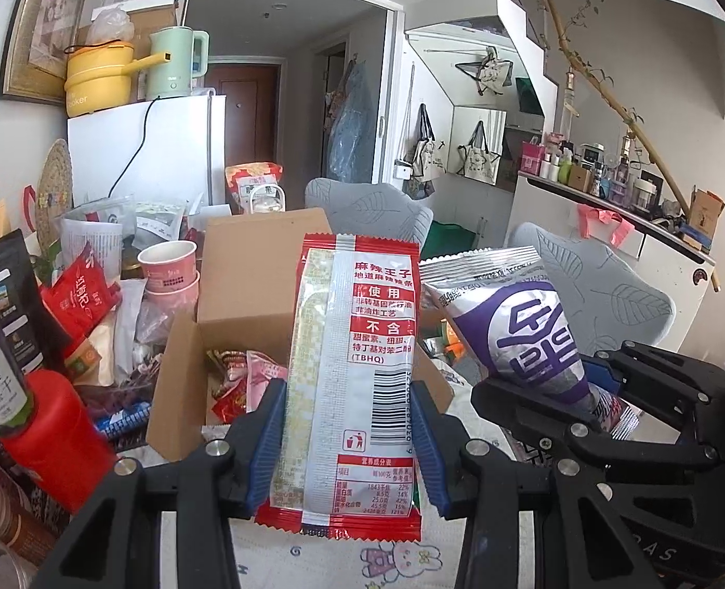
What's the z-distance of the spot at pixel (318, 431) from the camera? No need to be exact. 10cm
What depth would a depth sensor at the camera report for the spot at pixel (392, 535)? No need to be exact. 9cm
Please tell me whether the spot at pixel (550, 322) or the spot at pixel (426, 334) is farther from the camera. The spot at pixel (426, 334)
distance from the spot at pixel (214, 64) to the spot at pixel (550, 322)? No need to be exact. 401cm
Tell me the distance between the spot at pixel (117, 448) and the spot at pixel (392, 535). No need to be exact. 37cm
From this vantage point, how far off is the spot at pixel (214, 64)? No need to be exact. 261cm
How much distance separates the camera from the spot at pixel (117, 448)? No need to be exact. 27cm
How far away does the spot at pixel (213, 457) sit from the point where this was shot? No need to be exact. 7cm
